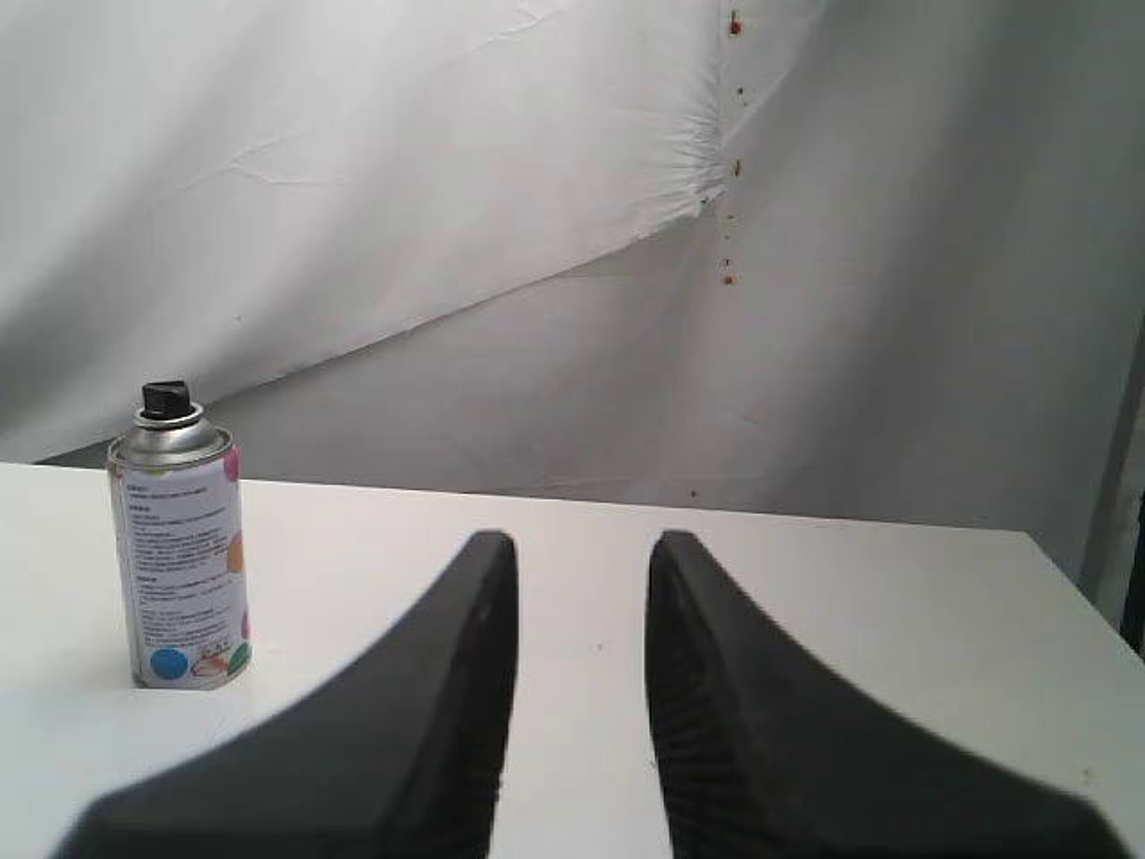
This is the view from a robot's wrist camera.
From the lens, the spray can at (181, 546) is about 444 mm away.
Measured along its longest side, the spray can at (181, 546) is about 163 mm.
